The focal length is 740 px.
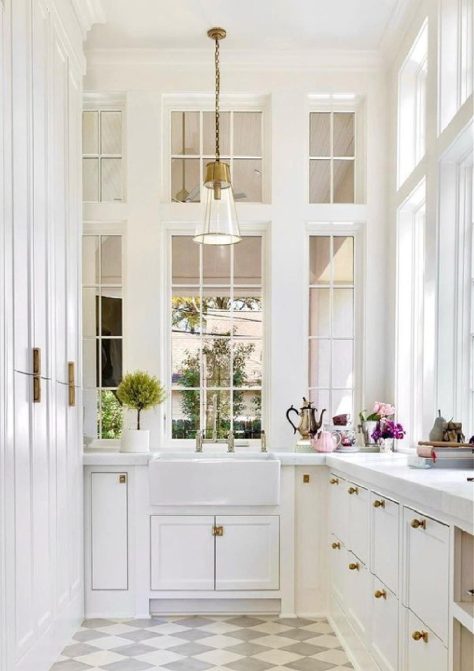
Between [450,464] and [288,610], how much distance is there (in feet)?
5.54

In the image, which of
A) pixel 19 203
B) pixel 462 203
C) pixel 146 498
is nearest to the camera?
pixel 19 203

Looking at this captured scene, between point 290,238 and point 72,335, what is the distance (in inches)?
62.1

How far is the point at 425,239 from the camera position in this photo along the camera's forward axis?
374cm

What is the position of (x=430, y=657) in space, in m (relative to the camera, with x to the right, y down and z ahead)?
(0.57, 0.96, 2.20)

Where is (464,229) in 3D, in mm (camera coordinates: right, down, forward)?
(1074, -501, 3494)

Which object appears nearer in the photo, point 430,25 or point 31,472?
point 31,472

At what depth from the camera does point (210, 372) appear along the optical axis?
4840mm

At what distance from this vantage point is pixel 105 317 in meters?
4.78

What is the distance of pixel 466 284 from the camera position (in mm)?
3463

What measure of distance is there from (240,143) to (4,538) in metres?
3.10

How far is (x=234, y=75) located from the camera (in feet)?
15.5

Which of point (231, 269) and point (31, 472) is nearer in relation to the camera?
point (31, 472)

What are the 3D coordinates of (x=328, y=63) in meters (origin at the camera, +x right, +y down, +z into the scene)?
(0.59, -1.73, 4.71)

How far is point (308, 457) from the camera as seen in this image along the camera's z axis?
4.15 m

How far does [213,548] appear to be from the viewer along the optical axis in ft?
13.6

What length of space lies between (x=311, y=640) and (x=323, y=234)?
8.08 ft

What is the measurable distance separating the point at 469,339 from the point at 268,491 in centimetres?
141

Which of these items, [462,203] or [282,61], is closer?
[462,203]

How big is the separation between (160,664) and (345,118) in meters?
3.47

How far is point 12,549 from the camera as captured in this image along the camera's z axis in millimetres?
2725

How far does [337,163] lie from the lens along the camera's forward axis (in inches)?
191

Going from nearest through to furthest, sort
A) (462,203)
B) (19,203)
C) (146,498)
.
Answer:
1. (19,203)
2. (462,203)
3. (146,498)
